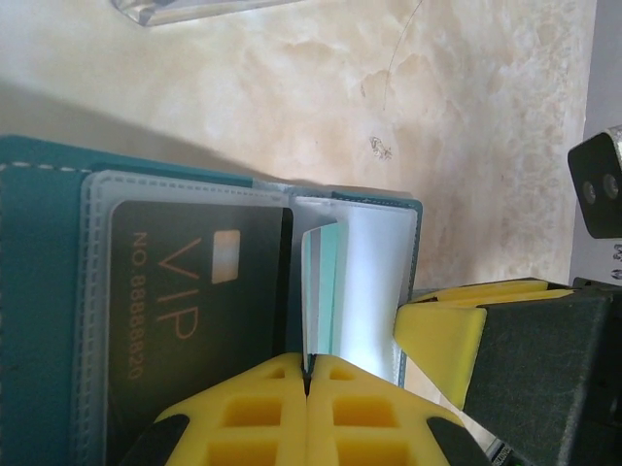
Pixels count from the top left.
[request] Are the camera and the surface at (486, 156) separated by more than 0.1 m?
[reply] Yep.
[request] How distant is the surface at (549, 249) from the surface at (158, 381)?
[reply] 0.413 m.
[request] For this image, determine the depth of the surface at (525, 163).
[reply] 0.297 m.
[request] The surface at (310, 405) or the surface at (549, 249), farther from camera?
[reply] The surface at (549, 249).
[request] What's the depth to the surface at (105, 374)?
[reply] 0.067 m.
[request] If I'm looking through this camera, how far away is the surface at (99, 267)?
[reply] 0.065 m.
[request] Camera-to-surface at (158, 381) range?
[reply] 0.077 m.
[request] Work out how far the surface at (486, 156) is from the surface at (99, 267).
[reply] 0.233 m.
